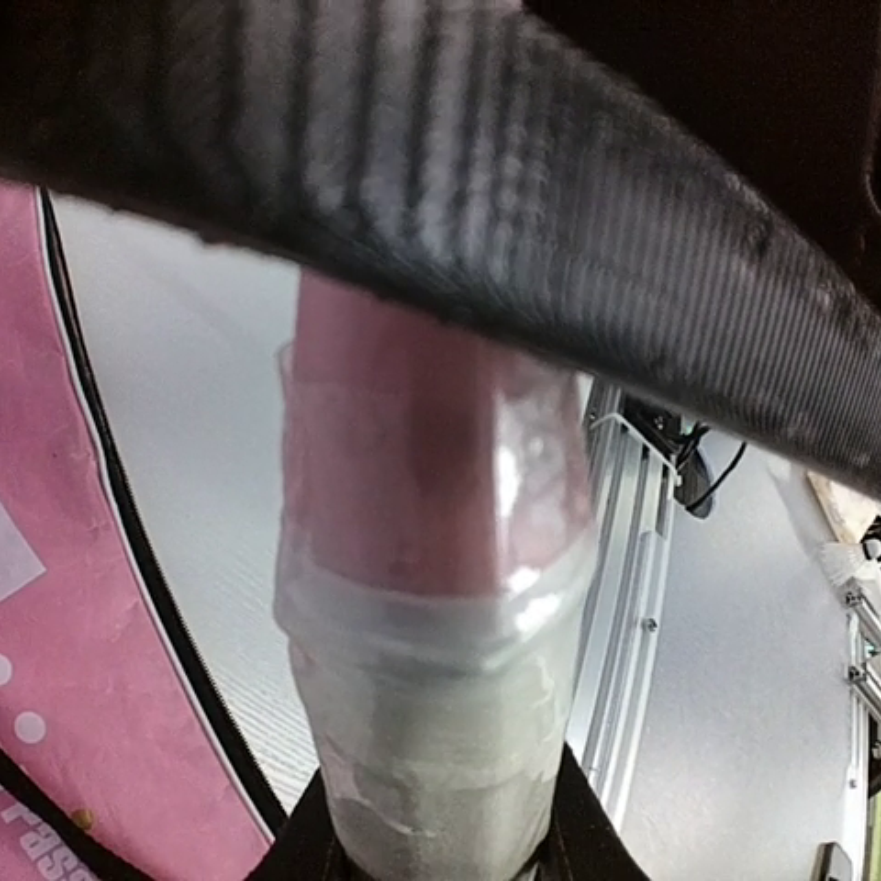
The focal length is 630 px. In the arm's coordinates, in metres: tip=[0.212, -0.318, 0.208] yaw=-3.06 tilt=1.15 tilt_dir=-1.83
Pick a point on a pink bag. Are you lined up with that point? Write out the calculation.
Pink bag: pixel (32, 606)
Going straight down, the gripper lands at: (188, 761)
Gap right in the picture ≈ -0.072 m
Gap up in the picture ≈ 0.045 m
Picture right, in the arm's axes = (cos(yaw), sin(yaw)) = (cos(-3.06), sin(-3.06)) = (-0.997, -0.082)
Picture up, in the arm's axes = (-sin(yaw), cos(yaw)) = (0.082, -0.997)
Move = gap right × picture right + gap up × picture up = -0.072 × (-0.997, -0.082) + 0.045 × (0.082, -0.997) = (0.075, -0.039) m
Target = tip + move = (0.212, -0.318) + (0.075, -0.039) = (0.287, -0.357) m
Length of the move = √(0.075² + (-0.039)²) = 0.085 m
Lined up (within 0.02 m)? 0.085 ≥ 0.02, so no
